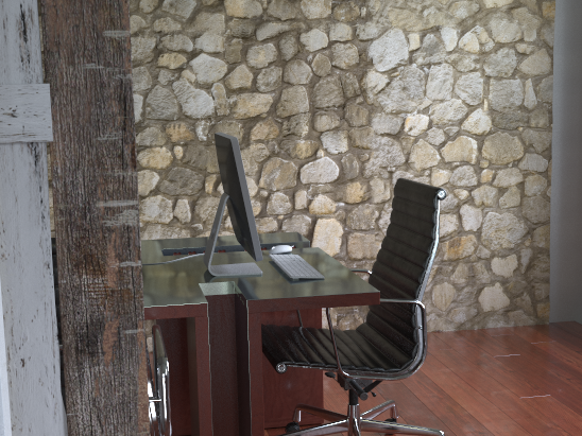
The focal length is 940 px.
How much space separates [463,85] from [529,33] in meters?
0.46

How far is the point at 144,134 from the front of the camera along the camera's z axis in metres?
4.81

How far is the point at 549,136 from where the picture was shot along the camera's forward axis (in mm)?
5248

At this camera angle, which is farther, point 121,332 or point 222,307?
point 222,307

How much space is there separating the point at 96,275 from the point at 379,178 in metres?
3.23

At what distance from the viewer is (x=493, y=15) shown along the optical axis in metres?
5.10

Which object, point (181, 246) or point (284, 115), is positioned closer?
point (181, 246)

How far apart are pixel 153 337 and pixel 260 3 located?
103 inches

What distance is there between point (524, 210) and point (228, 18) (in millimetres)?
1945

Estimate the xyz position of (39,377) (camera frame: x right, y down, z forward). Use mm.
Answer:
(-543, 344, 2011)

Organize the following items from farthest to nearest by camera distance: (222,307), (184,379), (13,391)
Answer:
(184,379)
(222,307)
(13,391)

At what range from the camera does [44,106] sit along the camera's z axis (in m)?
1.93

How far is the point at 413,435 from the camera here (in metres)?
3.72

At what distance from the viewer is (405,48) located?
5029 mm

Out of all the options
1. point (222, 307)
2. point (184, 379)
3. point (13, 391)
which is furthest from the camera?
point (184, 379)

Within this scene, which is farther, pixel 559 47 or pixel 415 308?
pixel 559 47

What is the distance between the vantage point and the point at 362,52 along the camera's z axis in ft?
16.4

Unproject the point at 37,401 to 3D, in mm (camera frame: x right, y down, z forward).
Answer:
(-549, 398, 2018)

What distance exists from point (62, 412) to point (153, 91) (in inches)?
117

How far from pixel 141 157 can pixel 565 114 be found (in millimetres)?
2349

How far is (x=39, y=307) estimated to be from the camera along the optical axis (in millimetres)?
1992

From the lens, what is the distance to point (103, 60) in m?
1.95

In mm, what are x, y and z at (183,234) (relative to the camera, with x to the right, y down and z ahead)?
(-566, 89, 4920)
